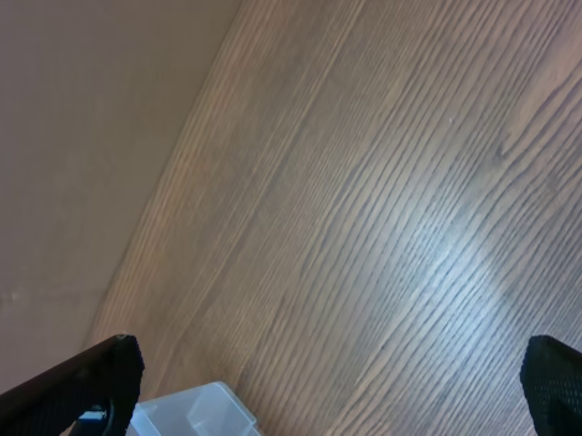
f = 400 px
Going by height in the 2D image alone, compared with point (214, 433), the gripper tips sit higher.
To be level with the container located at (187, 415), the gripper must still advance 22.8 centimeters.
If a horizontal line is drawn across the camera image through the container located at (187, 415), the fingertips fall above it.
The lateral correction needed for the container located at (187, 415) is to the left.
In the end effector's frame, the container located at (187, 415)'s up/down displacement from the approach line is 30.8 centimeters down.
